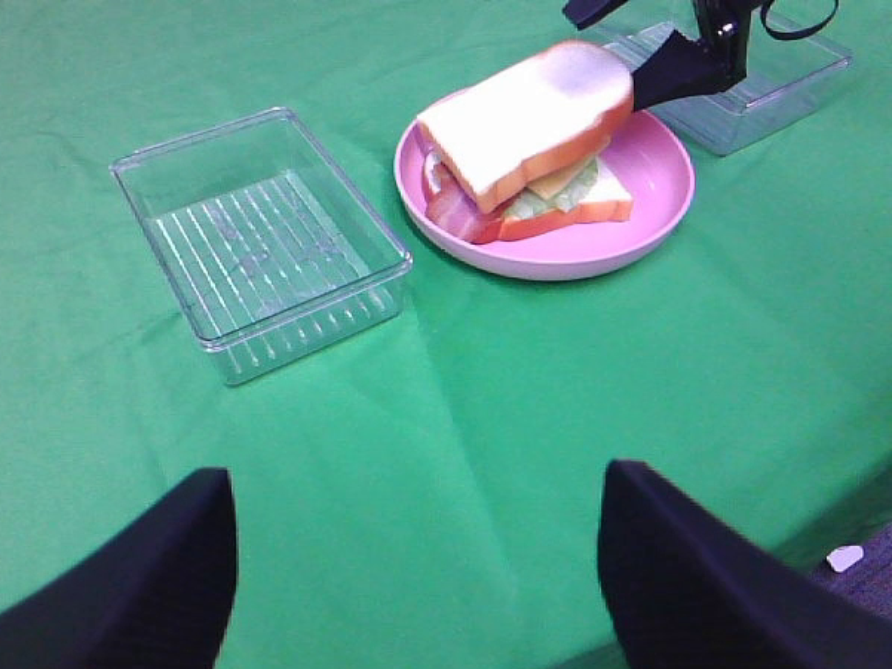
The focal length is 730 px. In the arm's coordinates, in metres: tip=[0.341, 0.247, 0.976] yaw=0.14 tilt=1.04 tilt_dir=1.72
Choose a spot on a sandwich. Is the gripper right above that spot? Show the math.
Sandwich: pixel (514, 166)
Where the gripper would land: below the picture
Error right in the picture ≈ 0.065 m
Error up in the picture ≈ 0.320 m
Picture right, in the arm's axes = (cos(yaw), sin(yaw)) = (cos(0.14), sin(0.14)) = (0.990, 0.140)
Picture up, in the arm's axes = (-sin(yaw), cos(yaw)) = (-0.140, 0.990)
Move = error right × picture right + error up × picture up = 0.065 × (0.990, 0.140) + 0.320 × (-0.140, 0.990) = (0.020, 0.326) m
Goal = tip + move = (0.341, 0.247) + (0.020, 0.326) = (0.361, 0.573) m
Distance to move = √(0.020² + 0.326²) = 0.327 m
Lined up (within 0.02 m)? 0.327 ≥ 0.02, so no
